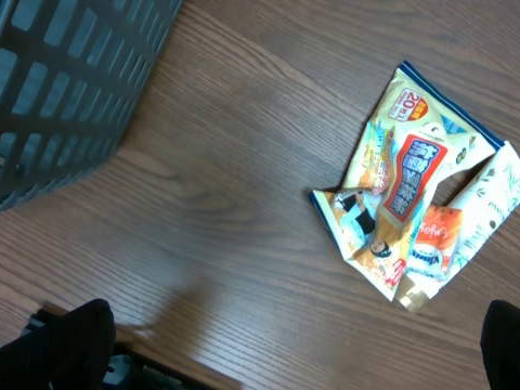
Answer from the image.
the small orange packet L/R of the fingertips:
Right.
jaw tips to the small orange packet forward along the gripper's pointing direction:
0.22 m.
